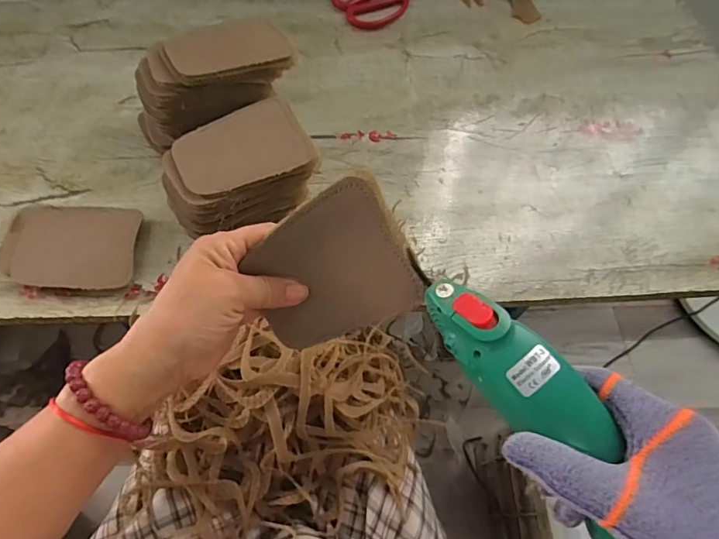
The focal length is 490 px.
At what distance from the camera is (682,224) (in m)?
0.546

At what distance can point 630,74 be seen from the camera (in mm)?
663

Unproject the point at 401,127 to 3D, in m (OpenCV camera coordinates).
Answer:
(0.049, -0.170, 0.588)

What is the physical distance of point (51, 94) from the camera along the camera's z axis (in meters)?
0.580

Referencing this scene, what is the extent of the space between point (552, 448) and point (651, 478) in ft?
0.137

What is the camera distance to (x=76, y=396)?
255 millimetres

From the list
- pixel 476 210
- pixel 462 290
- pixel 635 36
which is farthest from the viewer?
pixel 635 36

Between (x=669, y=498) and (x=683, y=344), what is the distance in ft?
3.291

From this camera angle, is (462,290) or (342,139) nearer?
(462,290)

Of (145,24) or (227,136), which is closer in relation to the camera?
(227,136)

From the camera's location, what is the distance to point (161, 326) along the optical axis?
26.8cm

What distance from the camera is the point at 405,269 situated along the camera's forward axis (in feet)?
0.952

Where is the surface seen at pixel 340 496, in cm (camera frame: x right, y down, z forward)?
(-1.7, 19.0, 40.8)

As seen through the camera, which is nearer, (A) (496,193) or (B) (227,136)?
(B) (227,136)

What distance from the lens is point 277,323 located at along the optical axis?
13.00 inches

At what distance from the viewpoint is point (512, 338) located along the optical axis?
0.253 metres

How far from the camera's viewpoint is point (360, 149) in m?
0.569

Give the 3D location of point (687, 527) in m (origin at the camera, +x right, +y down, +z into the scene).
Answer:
(0.138, 0.109, 0.215)

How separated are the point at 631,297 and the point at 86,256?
0.538 m

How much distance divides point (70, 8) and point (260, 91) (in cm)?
36.7

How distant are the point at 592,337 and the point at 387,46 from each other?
76.2 cm

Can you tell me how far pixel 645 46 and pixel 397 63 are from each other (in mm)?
348

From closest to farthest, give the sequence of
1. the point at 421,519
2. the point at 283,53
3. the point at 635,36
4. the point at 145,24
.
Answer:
the point at 421,519 < the point at 283,53 < the point at 145,24 < the point at 635,36
